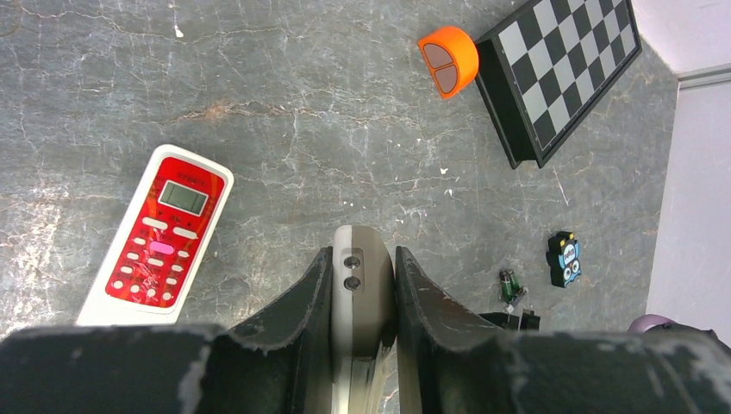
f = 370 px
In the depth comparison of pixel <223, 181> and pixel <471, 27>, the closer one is pixel <223, 181>.
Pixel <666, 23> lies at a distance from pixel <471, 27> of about 477 mm.
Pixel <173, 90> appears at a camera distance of 254 mm.
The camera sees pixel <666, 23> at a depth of 638 mm.
